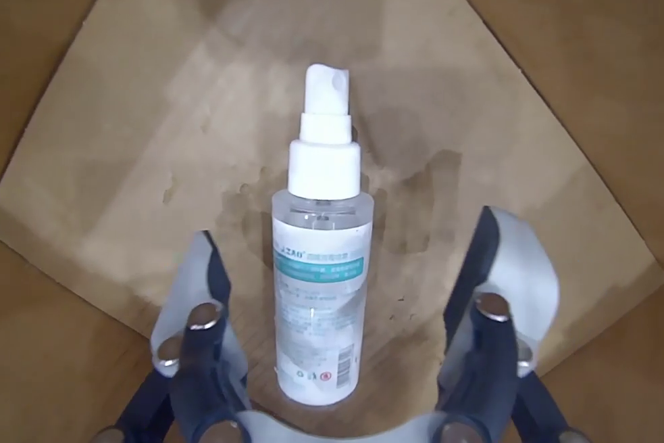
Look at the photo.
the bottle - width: 37 millimetres
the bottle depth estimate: 117 millimetres
